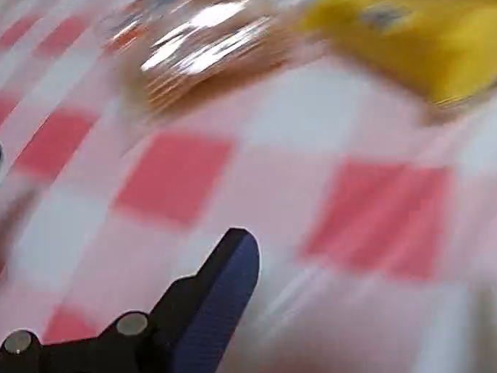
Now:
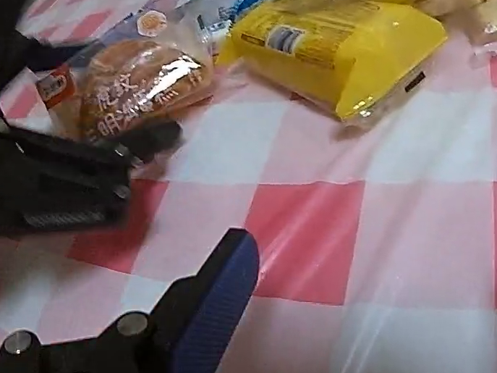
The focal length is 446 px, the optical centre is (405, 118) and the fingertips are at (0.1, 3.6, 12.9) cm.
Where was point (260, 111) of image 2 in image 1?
[341, 84]
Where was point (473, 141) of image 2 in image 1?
out of view
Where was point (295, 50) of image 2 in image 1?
[388, 31]
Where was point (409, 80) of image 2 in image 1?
out of view
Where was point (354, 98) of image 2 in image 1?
[452, 88]
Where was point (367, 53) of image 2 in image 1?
[467, 48]
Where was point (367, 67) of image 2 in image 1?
[467, 61]
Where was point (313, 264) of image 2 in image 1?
[401, 243]
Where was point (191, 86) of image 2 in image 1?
[265, 48]
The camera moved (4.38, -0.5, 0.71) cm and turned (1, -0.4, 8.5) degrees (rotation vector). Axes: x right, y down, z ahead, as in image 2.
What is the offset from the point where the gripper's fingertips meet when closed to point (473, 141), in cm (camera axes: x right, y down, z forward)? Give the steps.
In image 1: out of view, so can't triangulate
Depth ≈ 19.8 cm
Right of the camera = (x − centre x) × depth / focal length = (473 − 405) × 19.8 / 446 = 3.0 cm
Down from the camera = (y − centre y) × depth / focal length = (141 − 118) × 19.8 / 446 = 1.0 cm
Offset = (right, down, depth) − fingertips = (3.0, 1.0, 19.8) − (0.1, 3.6, 12.9) = (2.9, -2.6, 6.9) cm
If I closed now, would that point be between the fingertips? no
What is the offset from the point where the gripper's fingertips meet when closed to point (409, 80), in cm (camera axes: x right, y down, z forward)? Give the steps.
In image 1: out of view, so can't triangulate
Depth ≈ 21.5 cm
Right of the camera = (x − centre x) × depth / focal length = (409 − 405) × 21.5 / 446 = 0.2 cm
Down from the camera = (y − centre y) × depth / focal length = (80 − 118) × 21.5 / 446 = -1.8 cm
Offset = (right, down, depth) − fingertips = (0.2, -1.8, 21.5) − (0.1, 3.6, 12.9) = (0.1, -5.4, 8.6) cm
If I closed now, would that point be between the fingertips? no
